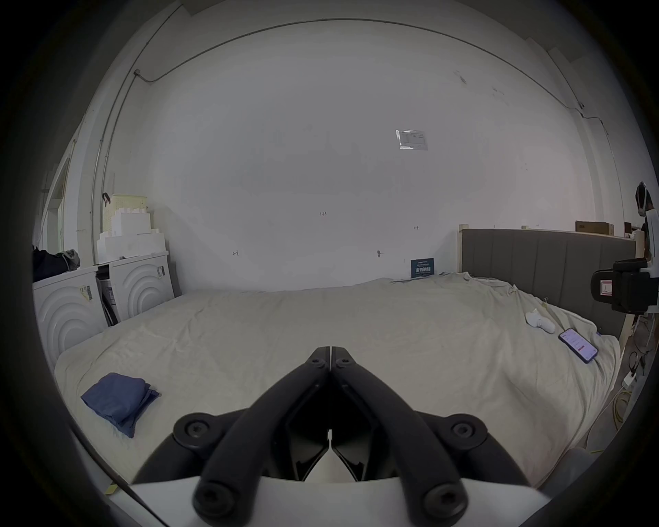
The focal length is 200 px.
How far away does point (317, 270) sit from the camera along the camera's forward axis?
49.46 inches

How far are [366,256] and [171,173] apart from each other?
1756mm

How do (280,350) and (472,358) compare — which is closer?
(472,358)

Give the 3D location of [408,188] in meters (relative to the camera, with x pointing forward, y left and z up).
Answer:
(1.164, -0.517, 0.499)

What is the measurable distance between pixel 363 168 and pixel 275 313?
3.333ft

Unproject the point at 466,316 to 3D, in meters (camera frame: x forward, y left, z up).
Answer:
(0.558, -0.478, -0.184)

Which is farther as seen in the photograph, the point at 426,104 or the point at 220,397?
the point at 426,104

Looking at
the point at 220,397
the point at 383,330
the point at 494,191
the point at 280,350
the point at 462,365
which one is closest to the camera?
the point at 220,397

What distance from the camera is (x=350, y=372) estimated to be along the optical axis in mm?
82

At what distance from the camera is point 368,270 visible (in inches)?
49.07

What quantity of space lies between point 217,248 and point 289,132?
965mm

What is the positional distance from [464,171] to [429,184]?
0.351 metres

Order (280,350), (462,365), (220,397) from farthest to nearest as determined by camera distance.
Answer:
1. (280,350)
2. (462,365)
3. (220,397)

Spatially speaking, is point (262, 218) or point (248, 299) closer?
point (248, 299)

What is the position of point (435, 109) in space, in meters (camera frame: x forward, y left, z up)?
(1.037, -0.804, 1.188)

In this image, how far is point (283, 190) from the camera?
119.1 centimetres

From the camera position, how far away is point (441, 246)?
1.209m

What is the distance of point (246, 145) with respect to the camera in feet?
3.750

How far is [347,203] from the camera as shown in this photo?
1.193 m

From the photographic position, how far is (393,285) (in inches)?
41.43

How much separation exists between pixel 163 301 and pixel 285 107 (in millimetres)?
1674

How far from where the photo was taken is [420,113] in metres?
1.056

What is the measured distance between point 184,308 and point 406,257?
4.566 feet
